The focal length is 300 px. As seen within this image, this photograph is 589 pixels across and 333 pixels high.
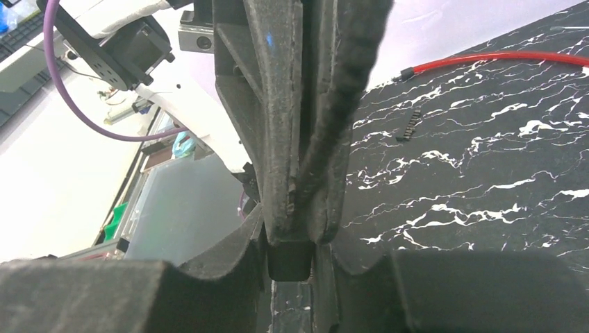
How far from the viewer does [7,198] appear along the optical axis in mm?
1095

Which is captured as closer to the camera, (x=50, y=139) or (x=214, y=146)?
(x=214, y=146)

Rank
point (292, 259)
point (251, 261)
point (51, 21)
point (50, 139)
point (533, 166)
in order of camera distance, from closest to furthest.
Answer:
point (251, 261) → point (292, 259) → point (51, 21) → point (533, 166) → point (50, 139)

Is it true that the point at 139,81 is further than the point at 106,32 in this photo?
Yes

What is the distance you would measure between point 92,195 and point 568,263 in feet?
5.168

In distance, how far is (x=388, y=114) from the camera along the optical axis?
62.5 cm

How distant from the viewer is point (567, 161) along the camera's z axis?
0.410 m

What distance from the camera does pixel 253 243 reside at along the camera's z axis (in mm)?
94

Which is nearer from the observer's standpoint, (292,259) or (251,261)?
(251,261)

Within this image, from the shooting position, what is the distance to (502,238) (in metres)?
0.389

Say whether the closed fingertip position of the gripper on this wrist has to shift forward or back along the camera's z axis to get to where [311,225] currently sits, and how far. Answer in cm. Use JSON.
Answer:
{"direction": "back", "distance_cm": 5.5}

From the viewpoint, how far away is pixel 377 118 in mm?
635

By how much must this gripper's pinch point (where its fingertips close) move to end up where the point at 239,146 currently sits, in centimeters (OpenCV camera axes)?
(-8.6, -5.5, 32.5)

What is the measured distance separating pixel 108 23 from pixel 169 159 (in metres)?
0.694

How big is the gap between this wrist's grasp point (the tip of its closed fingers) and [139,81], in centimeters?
33.6

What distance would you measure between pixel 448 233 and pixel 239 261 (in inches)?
16.77

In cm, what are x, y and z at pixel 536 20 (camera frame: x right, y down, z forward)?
(48.2, -29.8, 59.5)

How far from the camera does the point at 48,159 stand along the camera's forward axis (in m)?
1.241

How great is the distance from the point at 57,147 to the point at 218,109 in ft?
4.037

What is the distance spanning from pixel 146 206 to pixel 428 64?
81.2 centimetres

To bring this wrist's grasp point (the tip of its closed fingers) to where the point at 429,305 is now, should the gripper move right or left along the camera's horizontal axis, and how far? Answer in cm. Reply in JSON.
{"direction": "right", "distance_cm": 1.6}

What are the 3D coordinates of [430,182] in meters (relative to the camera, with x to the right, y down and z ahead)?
(0.219, 0.021, 0.487)

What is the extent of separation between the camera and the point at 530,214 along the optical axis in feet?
1.286

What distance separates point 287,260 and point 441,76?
637mm

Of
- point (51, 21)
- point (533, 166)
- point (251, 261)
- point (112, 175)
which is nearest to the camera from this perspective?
point (251, 261)

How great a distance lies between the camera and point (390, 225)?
0.472 metres

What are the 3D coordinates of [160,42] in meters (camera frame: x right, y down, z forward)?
(-0.177, -0.168, 0.395)
